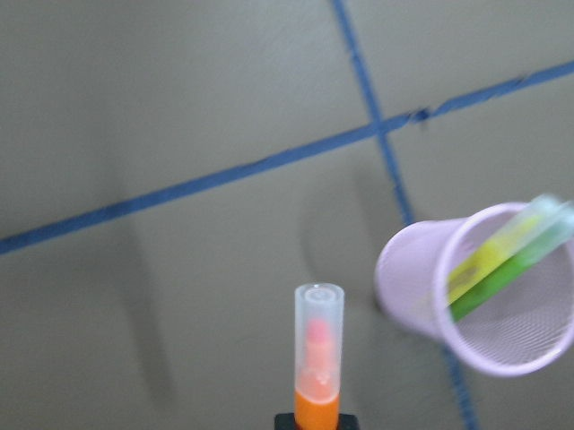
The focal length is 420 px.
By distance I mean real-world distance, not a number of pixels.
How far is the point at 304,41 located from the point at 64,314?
0.854 ft

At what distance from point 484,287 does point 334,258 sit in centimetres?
11.0

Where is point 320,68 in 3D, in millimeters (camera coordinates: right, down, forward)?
(25, -113, 317)

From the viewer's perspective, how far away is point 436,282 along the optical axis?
0.219 m

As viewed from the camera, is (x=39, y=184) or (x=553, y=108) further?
(x=553, y=108)

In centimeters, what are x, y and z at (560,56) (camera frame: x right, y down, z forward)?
(22.8, -13.5, 34.7)

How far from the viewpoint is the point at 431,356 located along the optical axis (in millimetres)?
314

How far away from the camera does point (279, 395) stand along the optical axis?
11.68 inches

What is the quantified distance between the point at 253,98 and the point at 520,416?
1.044 ft

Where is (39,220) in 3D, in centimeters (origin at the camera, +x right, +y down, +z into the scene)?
(-16.8, 0.2, 28.3)

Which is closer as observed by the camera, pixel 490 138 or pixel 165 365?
pixel 165 365

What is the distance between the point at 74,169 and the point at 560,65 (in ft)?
1.284

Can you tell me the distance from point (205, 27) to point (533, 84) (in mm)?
266

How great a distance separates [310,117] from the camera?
31.4 cm

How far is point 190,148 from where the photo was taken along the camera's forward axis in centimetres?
30.0

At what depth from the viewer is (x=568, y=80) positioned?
347 millimetres

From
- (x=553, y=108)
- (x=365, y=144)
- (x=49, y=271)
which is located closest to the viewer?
(x=49, y=271)

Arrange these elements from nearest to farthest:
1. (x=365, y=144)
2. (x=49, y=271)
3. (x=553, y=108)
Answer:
(x=49, y=271) → (x=365, y=144) → (x=553, y=108)

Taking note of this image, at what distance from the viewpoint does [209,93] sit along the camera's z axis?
0.304m

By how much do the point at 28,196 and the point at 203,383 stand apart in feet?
0.576

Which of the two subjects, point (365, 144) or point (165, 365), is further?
point (365, 144)

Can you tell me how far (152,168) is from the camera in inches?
11.64

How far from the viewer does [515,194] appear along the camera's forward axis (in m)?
0.334
